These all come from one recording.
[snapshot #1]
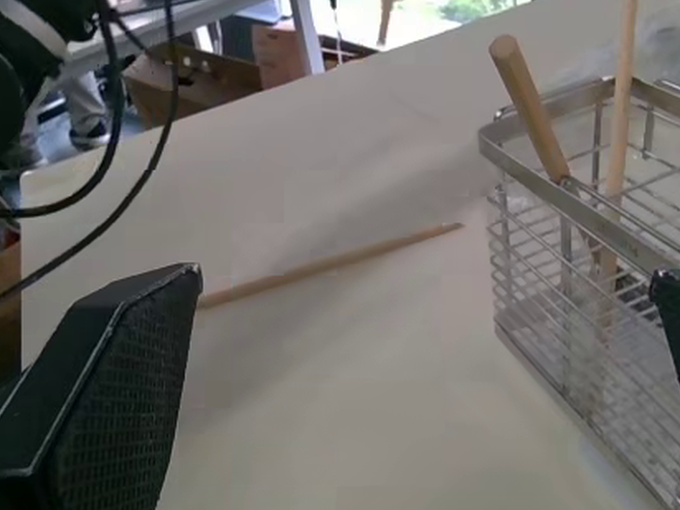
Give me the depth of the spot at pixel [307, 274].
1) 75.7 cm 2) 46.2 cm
2
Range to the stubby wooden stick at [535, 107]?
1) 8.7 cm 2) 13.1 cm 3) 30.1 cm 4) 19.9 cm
4
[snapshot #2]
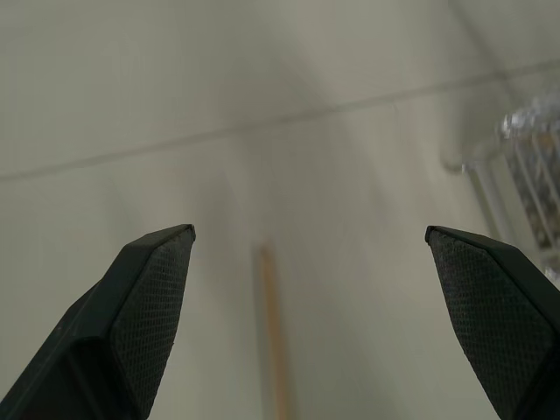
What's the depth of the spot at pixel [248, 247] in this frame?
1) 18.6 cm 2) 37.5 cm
1
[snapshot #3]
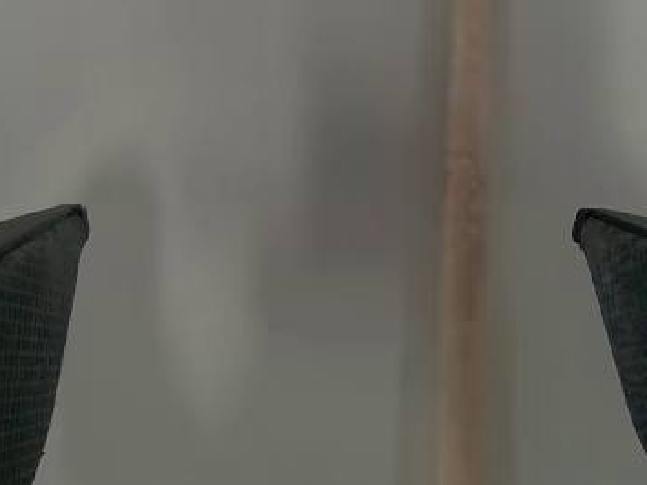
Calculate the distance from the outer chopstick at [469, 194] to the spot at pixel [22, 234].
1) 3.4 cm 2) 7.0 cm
2
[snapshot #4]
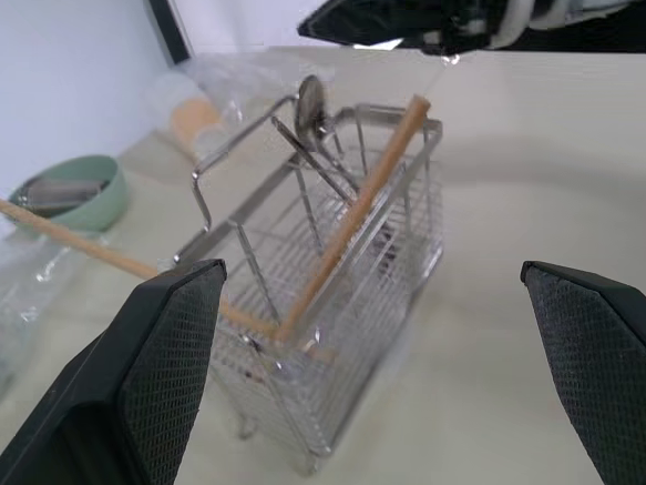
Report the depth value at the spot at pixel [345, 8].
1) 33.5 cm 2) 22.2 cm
2
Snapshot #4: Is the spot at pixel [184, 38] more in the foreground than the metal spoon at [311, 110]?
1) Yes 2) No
2
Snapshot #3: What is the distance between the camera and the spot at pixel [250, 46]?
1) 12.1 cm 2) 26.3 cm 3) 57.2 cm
1
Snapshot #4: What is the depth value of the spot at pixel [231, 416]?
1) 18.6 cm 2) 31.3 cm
2
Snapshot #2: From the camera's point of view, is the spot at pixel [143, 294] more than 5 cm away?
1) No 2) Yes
2
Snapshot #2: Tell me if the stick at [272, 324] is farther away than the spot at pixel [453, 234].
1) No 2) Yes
2
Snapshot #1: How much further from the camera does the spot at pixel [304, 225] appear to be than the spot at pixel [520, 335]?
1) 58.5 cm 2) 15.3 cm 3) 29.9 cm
2
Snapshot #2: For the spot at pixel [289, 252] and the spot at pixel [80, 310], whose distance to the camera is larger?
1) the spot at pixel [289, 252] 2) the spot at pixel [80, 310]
1
